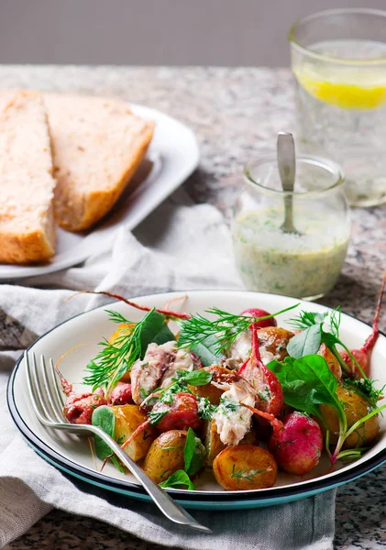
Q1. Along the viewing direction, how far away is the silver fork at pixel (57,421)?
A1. 681mm

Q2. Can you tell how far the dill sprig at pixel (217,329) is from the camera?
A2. 702mm

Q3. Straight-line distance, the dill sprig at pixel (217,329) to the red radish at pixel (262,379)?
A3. 62mm

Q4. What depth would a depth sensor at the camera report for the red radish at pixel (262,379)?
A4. 650mm

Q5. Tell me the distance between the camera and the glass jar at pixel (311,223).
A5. 856mm

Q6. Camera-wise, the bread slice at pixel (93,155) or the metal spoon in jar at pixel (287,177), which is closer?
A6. the metal spoon in jar

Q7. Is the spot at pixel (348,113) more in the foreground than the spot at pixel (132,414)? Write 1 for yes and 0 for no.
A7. 0

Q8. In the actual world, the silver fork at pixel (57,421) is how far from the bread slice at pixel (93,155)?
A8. 380mm

